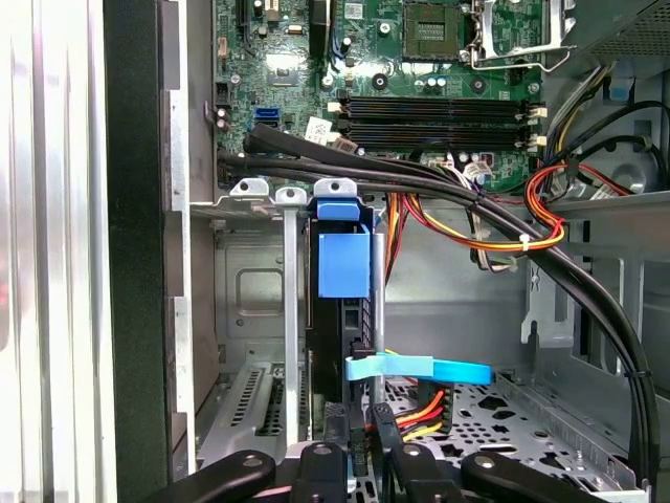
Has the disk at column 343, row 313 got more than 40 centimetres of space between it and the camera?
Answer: no
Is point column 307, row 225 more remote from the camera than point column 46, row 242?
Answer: no
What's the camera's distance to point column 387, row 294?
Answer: 33.1 centimetres
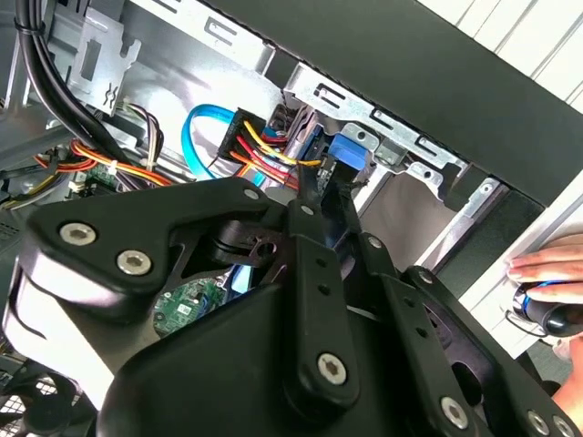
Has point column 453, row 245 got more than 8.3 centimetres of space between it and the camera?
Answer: yes
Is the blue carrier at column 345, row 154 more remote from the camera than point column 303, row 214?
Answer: yes
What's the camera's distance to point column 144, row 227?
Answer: 8.0 centimetres
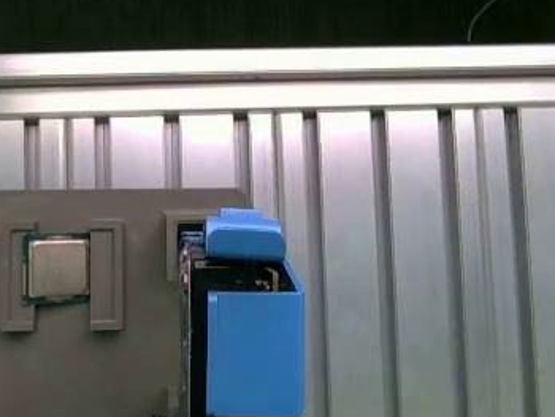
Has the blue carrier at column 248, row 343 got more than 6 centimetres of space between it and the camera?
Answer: yes
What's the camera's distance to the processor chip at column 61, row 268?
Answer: 32.2 centimetres
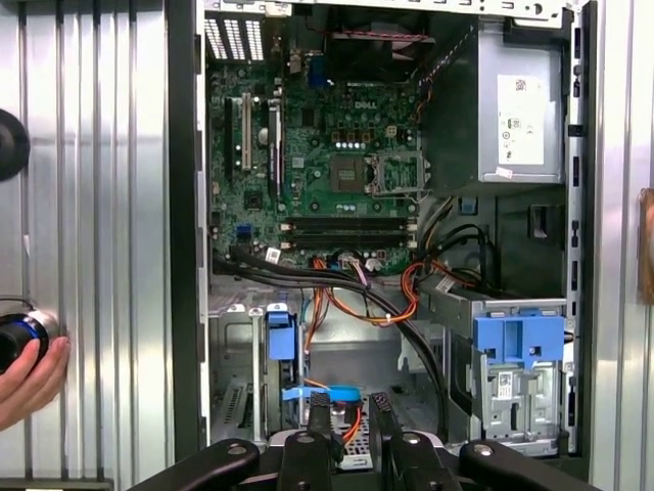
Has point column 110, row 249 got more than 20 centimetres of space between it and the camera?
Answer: yes
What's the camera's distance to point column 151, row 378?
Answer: 48.2 centimetres
